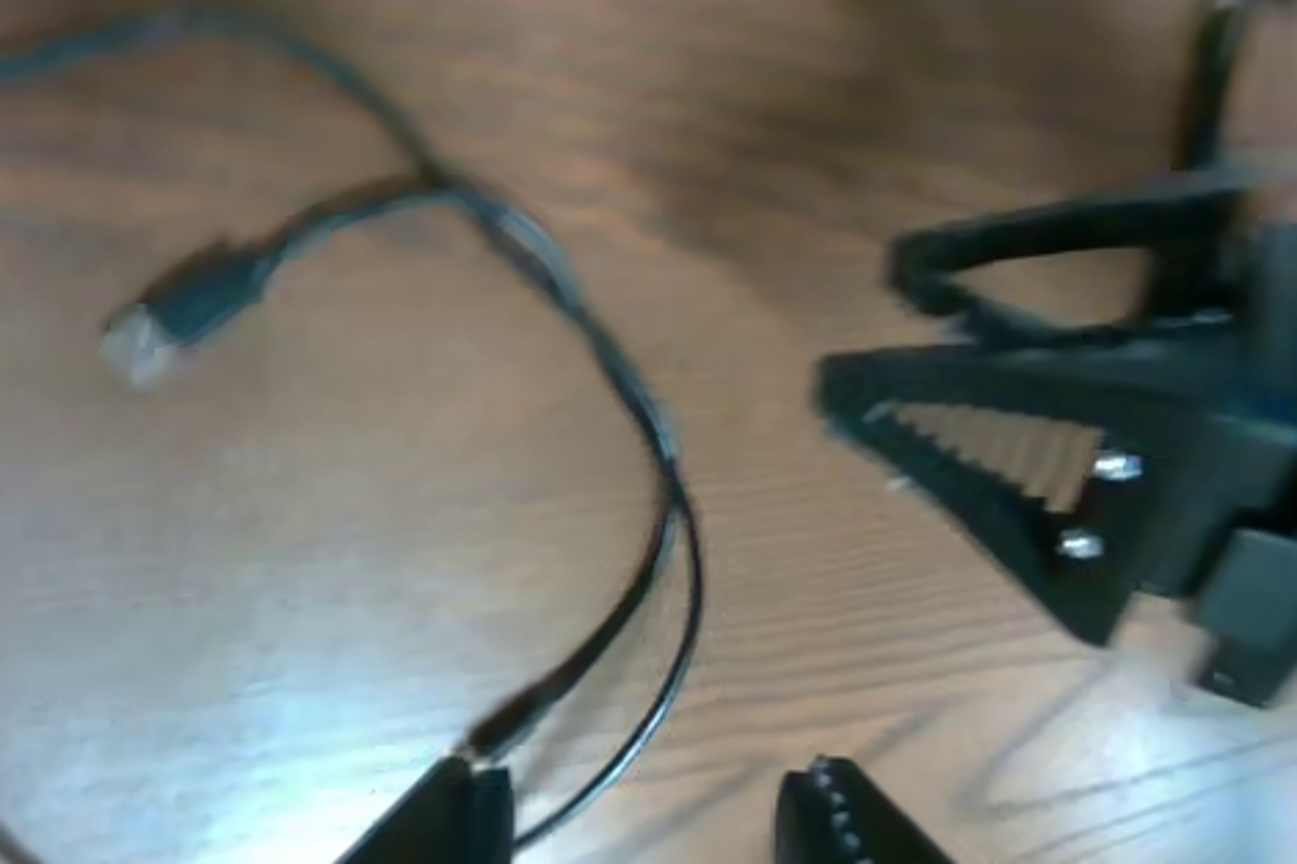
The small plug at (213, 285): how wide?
18mm
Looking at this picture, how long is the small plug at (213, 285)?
46mm
